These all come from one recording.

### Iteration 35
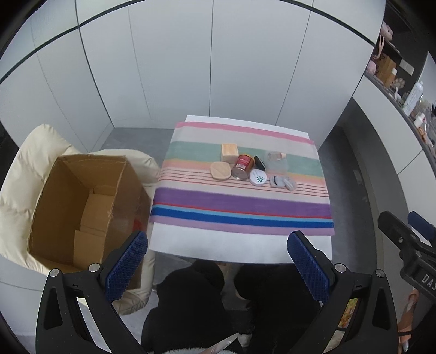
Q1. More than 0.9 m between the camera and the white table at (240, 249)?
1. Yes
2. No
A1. 2. No


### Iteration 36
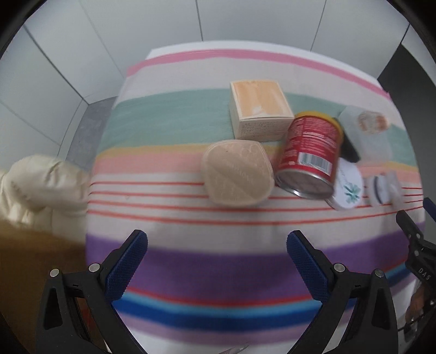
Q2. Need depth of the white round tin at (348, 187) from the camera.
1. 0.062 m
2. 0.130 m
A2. 2. 0.130 m

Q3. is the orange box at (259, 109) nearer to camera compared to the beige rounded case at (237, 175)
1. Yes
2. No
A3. 1. Yes

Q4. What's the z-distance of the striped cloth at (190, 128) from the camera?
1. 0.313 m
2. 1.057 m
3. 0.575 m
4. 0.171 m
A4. 4. 0.171 m


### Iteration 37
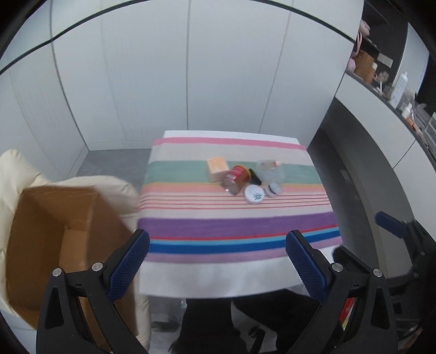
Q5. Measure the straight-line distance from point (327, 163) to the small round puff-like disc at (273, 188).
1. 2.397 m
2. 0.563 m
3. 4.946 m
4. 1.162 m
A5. 4. 1.162 m

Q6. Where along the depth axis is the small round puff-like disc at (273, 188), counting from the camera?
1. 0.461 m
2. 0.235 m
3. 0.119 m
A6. 1. 0.461 m


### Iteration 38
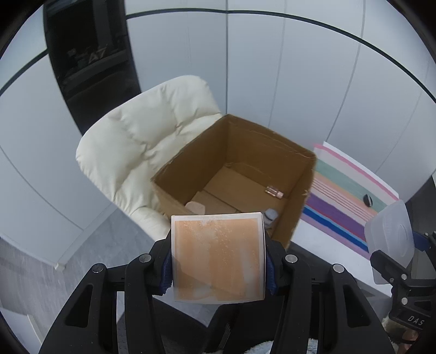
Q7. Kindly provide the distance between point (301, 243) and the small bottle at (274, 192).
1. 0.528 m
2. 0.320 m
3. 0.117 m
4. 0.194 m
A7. 4. 0.194 m

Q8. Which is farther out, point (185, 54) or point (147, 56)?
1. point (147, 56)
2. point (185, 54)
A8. 2. point (185, 54)


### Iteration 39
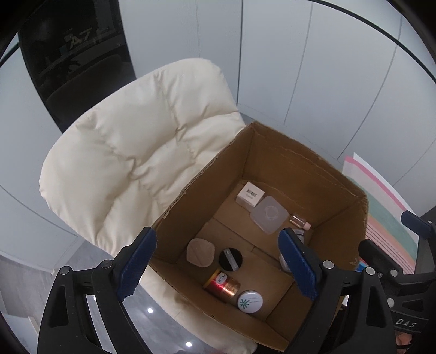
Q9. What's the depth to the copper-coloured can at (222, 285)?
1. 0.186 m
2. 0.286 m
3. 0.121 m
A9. 2. 0.286 m

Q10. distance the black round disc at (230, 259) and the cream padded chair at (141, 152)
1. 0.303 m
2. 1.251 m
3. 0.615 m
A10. 1. 0.303 m

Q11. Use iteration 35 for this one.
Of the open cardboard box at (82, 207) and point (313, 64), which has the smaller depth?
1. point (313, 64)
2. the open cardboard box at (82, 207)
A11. 2. the open cardboard box at (82, 207)

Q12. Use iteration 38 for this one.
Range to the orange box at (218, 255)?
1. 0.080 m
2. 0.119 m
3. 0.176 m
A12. 1. 0.080 m

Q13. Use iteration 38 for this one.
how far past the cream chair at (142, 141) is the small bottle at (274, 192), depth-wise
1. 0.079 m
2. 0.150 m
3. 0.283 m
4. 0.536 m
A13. 1. 0.079 m

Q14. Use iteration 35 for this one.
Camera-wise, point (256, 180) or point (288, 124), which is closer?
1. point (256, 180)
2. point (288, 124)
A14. 1. point (256, 180)

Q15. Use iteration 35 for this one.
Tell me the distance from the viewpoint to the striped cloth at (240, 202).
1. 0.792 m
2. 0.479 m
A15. 2. 0.479 m

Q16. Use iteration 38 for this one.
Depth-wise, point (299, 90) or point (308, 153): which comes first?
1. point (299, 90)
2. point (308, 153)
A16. 2. point (308, 153)

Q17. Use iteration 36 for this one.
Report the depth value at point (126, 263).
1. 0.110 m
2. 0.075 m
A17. 2. 0.075 m

